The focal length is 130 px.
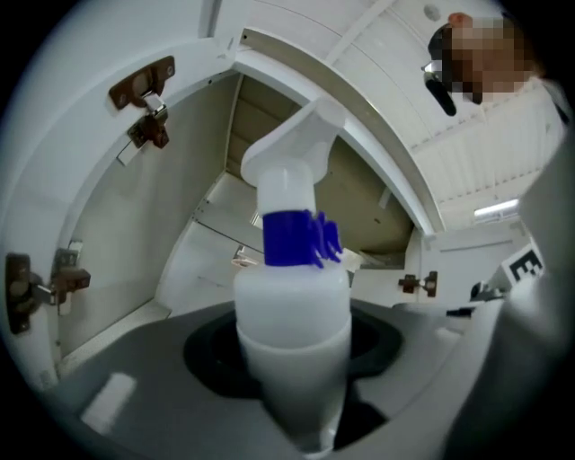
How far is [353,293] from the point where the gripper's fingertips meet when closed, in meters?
0.41

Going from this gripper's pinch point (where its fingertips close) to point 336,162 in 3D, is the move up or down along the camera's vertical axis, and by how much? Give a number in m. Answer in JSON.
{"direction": "up", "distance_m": 0.180}

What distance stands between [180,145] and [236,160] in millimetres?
285

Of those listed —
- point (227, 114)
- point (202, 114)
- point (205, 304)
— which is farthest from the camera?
point (205, 304)

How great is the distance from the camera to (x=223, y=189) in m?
0.51

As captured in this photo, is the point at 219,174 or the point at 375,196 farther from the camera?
the point at 219,174

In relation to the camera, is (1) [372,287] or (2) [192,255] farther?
(2) [192,255]

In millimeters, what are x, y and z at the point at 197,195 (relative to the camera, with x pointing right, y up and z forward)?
(-285, 104, 367)

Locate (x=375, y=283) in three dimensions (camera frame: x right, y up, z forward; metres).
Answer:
(0.272, -0.171, 0.366)

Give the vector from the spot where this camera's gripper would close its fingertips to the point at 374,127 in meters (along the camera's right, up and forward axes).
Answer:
(0.161, 0.257, 0.096)

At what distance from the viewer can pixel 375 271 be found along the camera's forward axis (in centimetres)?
38.7

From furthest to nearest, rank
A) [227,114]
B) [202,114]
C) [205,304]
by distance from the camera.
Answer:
1. [205,304]
2. [227,114]
3. [202,114]

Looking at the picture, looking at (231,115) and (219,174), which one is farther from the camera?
(219,174)

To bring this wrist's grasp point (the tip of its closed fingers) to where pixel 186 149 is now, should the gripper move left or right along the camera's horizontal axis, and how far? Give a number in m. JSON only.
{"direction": "left", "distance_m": 0.200}

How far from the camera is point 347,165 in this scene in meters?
0.24

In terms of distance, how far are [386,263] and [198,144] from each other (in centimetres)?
64.3

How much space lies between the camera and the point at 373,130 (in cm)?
21.2

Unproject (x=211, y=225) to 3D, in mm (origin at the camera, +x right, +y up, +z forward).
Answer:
(-281, 11, 451)

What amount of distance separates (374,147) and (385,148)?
69 millimetres

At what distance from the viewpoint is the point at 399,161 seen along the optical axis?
243 mm

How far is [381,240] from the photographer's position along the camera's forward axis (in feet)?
1.28

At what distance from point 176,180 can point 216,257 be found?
1.048ft

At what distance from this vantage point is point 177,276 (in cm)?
38.8

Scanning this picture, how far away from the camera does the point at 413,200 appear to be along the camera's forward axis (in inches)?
10.39

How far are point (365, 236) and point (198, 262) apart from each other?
58.3 centimetres

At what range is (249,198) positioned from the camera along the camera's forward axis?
0.56m

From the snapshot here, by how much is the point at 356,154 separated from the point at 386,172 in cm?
6.6
